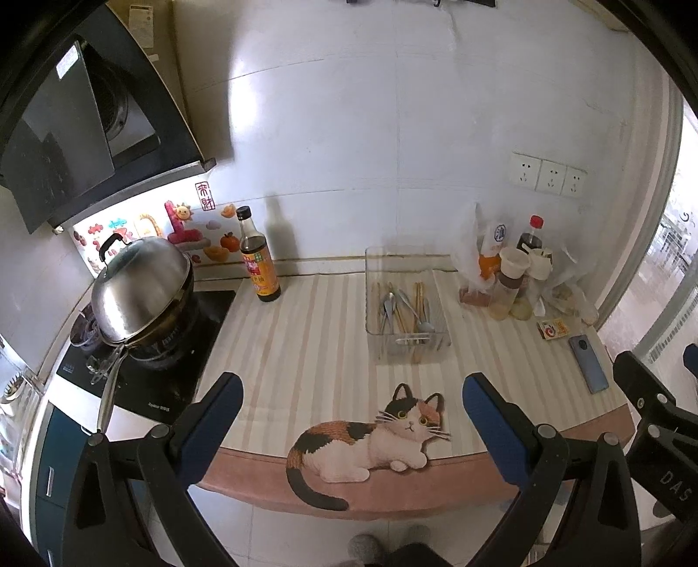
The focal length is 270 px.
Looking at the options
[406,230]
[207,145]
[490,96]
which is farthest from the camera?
[406,230]

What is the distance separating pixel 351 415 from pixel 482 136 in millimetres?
623

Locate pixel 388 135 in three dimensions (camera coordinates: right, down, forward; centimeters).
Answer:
(7.7, -33.0, 47.7)

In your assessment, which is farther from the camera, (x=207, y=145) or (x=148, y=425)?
(x=207, y=145)

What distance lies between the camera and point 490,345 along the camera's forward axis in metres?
0.52

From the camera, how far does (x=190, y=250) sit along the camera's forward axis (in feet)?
2.27

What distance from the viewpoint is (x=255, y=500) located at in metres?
0.34

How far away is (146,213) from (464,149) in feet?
2.82

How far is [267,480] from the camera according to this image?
355mm

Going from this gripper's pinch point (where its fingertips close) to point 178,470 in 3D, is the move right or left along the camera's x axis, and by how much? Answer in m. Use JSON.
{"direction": "left", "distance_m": 0.053}

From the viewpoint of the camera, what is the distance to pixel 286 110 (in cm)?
43.7

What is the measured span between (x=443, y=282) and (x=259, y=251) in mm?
463

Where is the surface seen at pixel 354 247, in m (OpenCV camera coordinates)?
(0.011, -0.125, 0.686)

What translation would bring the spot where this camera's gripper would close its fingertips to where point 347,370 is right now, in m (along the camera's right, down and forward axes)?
(-0.007, 0.111, 0.382)

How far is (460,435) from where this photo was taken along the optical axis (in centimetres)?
39.3

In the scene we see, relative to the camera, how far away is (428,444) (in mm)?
390

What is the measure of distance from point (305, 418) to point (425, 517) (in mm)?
292

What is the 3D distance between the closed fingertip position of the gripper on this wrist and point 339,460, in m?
0.35

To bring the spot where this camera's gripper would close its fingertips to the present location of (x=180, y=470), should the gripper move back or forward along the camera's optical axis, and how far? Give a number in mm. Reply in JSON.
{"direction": "back", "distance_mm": 73}

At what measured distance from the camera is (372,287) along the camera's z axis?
675mm

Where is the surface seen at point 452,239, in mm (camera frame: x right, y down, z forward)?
(263, -147, 649)

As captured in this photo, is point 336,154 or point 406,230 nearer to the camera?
point 336,154

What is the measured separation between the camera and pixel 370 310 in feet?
2.03

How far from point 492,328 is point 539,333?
0.436 ft

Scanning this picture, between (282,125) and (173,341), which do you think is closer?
(282,125)

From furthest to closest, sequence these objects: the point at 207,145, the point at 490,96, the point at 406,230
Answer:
the point at 406,230, the point at 207,145, the point at 490,96

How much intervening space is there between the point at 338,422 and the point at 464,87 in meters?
0.69
